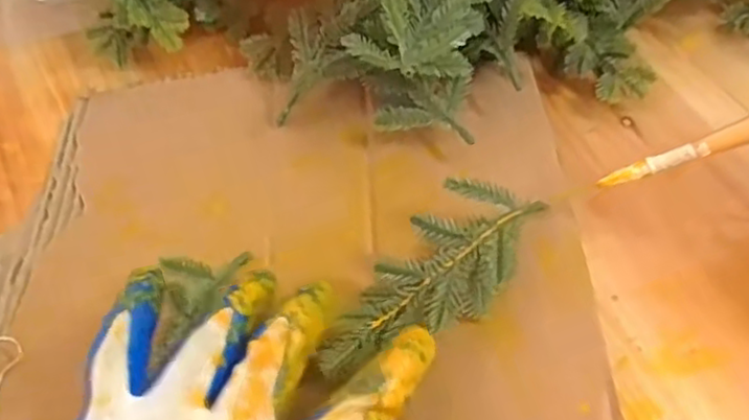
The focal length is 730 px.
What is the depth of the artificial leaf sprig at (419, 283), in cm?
30.7
